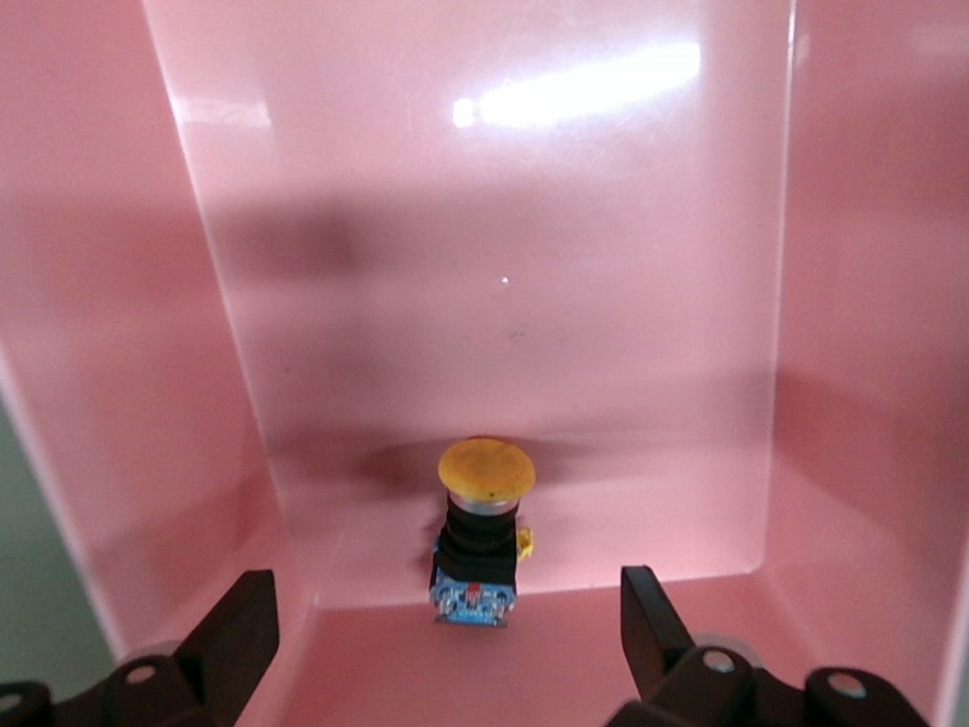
Where do I need to move, side to side and up and down, to be pointing at the pink bin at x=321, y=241?
[A] 0.05 m left and 0.10 m up
[B] 0.05 m right and 0.10 m up
[C] 0.05 m left and 0.10 m down
[D] 0.05 m right and 0.10 m down
[A] 0.05 m left and 0.10 m up

How far into the scene is the pink bin, counting from the camera?
[A] 0.23 m
[B] 0.09 m
[C] 0.05 m
[D] 0.14 m
[A] 0.23 m

